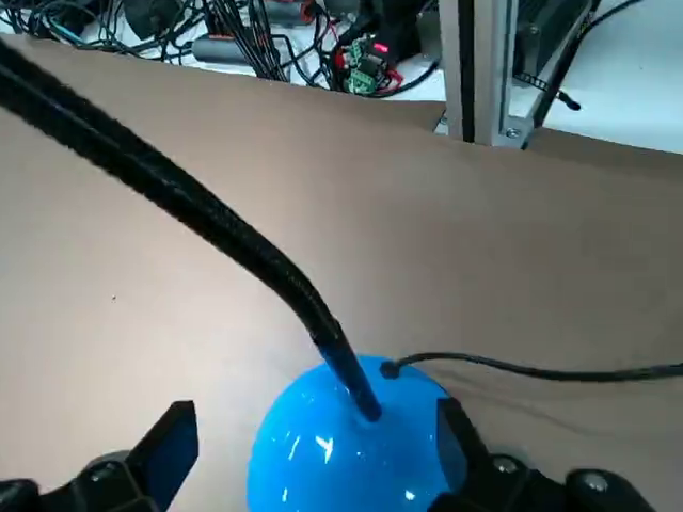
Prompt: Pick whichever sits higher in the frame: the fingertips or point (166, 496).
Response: The fingertips

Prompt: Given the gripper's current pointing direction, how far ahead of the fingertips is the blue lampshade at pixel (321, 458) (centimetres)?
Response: 7.2 centimetres

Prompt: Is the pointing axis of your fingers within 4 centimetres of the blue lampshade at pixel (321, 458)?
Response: No

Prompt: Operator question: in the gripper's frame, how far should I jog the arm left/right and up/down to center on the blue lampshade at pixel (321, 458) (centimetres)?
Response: Left 0.4 centimetres / down 6.9 centimetres

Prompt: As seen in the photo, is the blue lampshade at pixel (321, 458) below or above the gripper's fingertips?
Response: Below

